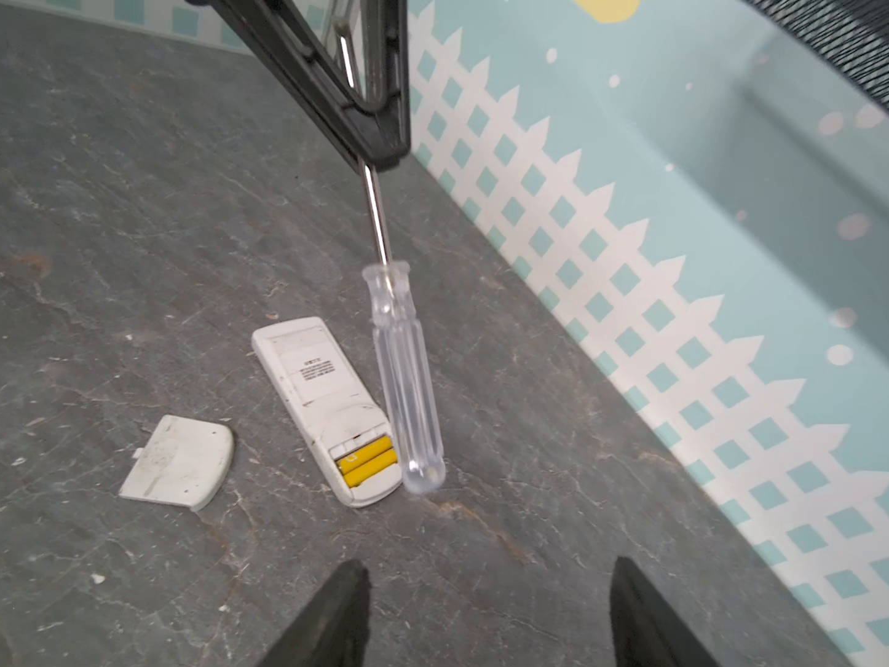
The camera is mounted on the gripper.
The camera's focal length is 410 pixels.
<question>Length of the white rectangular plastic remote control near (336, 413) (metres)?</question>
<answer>around 0.147 m</answer>
